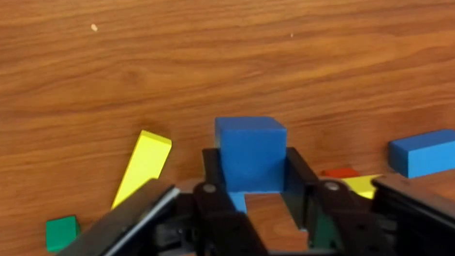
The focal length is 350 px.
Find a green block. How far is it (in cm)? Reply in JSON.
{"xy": [61, 227], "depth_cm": 34.2}
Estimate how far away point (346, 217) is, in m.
0.103
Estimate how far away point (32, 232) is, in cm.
35.1
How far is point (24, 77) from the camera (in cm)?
29.9
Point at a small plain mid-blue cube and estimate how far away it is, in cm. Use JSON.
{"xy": [250, 136], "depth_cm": 16.2}
